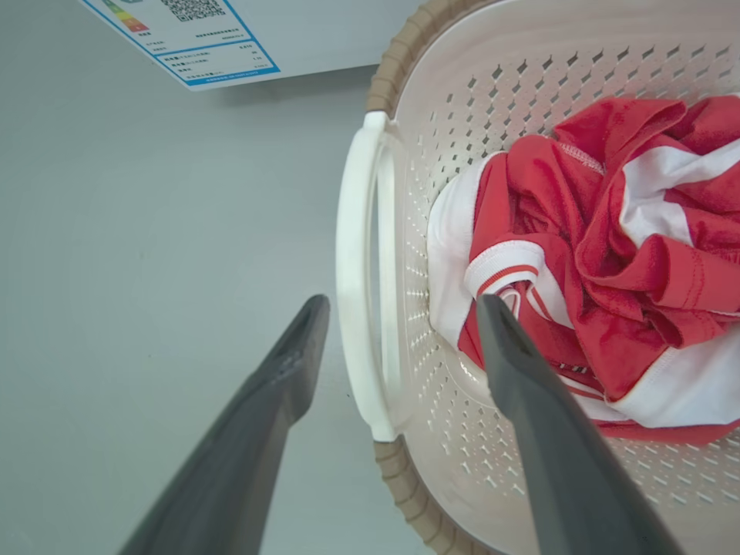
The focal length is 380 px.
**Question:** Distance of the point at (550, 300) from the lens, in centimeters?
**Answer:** 20.3 centimetres

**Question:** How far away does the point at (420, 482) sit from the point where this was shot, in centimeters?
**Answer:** 13.9 centimetres

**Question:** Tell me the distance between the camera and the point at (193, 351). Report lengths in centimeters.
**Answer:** 29.1 centimetres

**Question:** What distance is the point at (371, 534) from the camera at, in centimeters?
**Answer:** 26.6 centimetres

